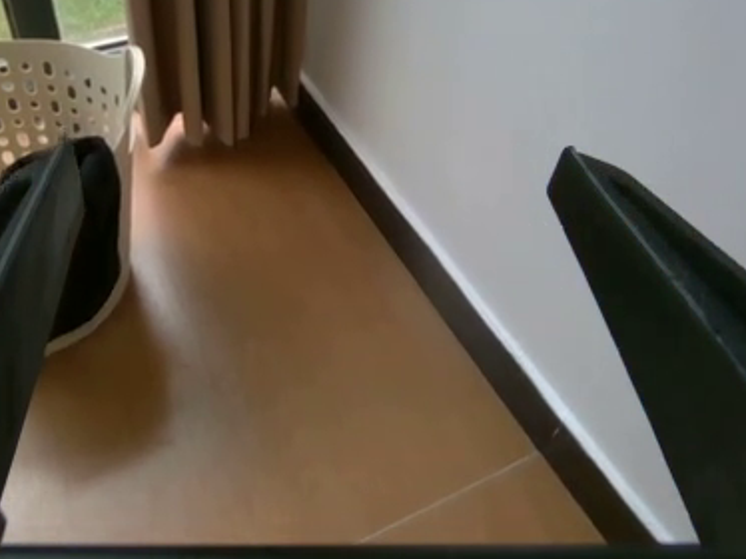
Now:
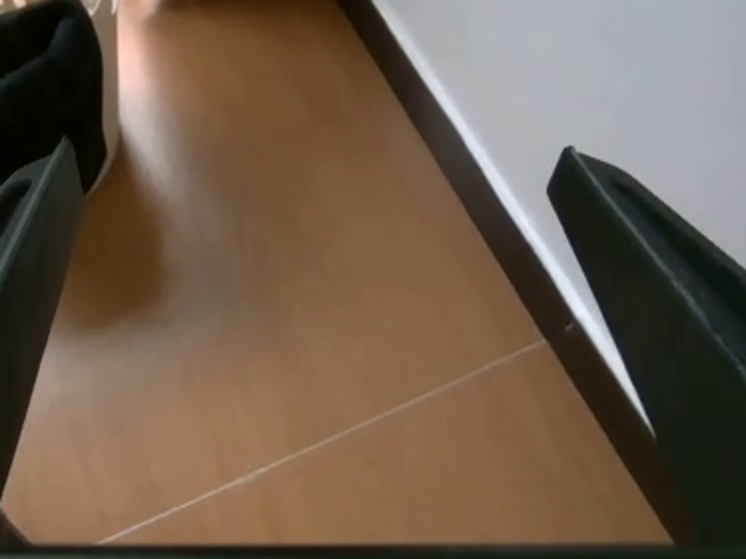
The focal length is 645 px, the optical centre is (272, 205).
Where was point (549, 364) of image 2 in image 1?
[545, 474]
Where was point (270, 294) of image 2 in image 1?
[269, 413]
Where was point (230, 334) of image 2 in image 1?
[231, 452]
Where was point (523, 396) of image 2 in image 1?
[521, 505]
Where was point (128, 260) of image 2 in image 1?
[135, 383]
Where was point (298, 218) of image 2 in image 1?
[295, 342]
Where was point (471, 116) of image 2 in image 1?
[447, 242]
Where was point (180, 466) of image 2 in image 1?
out of view
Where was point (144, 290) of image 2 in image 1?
[149, 411]
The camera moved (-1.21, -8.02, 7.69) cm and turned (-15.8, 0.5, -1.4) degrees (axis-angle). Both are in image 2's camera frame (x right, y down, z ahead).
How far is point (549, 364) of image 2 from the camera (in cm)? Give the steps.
In image 1: (545, 474)
Lens distortion: small
Corrected for the turn = (545, 474) rotated by (15.8, -0.5, 1.4) degrees = (515, 288)
Shift in y = 288 - 364 = -76 px
Pixels from centre = 288 - 205 = 83 px
Depth = (focal length * move down - pixels from centre * move ahead) / shift = (645 * (-8.02) - 83 * 7.69) / (-76) = (-5172.9 - 638.27) / (-76) = -5811.17 / (-76) = 76.5 cm
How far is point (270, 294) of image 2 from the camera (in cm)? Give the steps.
In image 1: (269, 413)
Lens distortion: small
Corrected for the turn = (269, 413) rotated by (15.8, -0.5, 1.4) degrees = (261, 228)
Shift in y = 228 - 294 = -66 px
Pixels from centre = 228 - 205 = 23 px
Depth = (focal length * move down - pixels from centre * move ahead) / shift = (645 * (-8.02) - 23 * 7.69) / (-66) = (-5172.9 - 176.87) / (-66) = -5349.77 / (-66) = 81.1 cm
